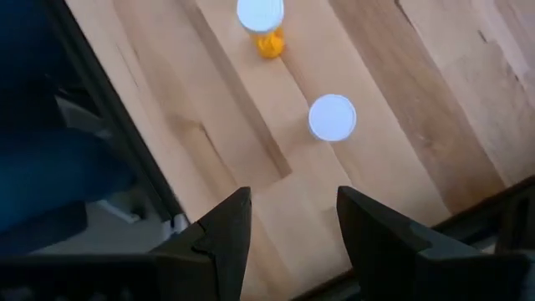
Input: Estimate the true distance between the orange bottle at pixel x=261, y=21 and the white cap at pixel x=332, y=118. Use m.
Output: Best guess: 0.067 metres.
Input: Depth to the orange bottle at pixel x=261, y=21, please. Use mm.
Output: I'd say 150 millimetres.
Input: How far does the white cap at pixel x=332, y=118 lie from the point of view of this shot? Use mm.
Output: It's roughly 148 millimetres from the lens.
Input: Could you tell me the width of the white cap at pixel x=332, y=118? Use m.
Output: About 0.025 metres, judging by the image.
